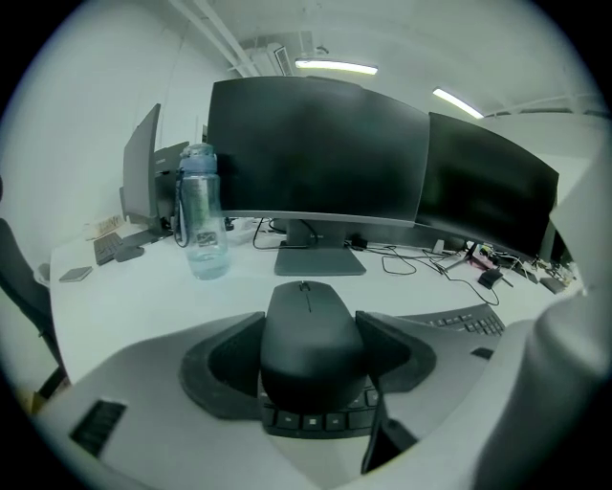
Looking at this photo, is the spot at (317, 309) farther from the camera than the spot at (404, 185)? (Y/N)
N
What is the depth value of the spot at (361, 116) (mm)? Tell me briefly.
Estimated at 243 millimeters.
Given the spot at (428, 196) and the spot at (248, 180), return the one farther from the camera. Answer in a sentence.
The spot at (428, 196), it's more distant.
